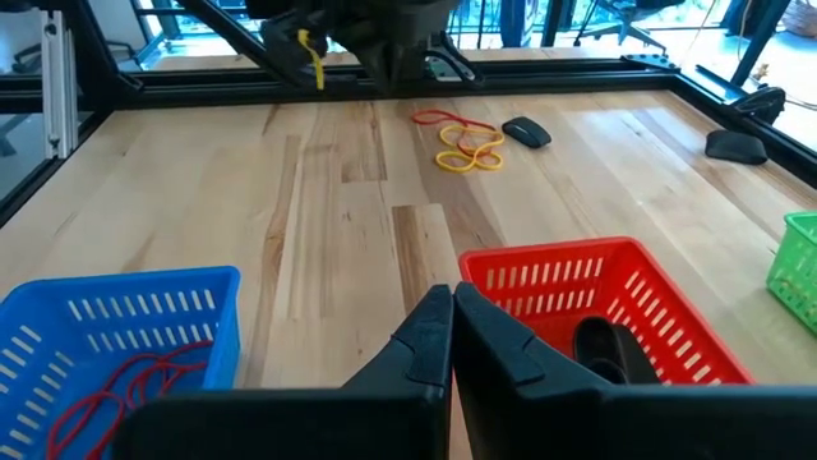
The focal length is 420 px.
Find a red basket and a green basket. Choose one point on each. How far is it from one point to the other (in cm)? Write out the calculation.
Red basket: pixel (559, 283), depth ~ 25.9 cm
Green basket: pixel (793, 274), depth ~ 27.4 cm
Gap across the image ~ 16.2 cm
Depth gap = 27.4 - 25.9 = 1.5 cm
Distance = sqrt(gap across the image**2 + depth gap**2) = sqrt(16.2**2 + 1.5**2) = 16.3 cm
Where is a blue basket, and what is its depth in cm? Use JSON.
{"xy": [81, 323], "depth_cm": 22.8}
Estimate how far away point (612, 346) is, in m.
0.215
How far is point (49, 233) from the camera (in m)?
0.327
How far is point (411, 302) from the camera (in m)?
0.284
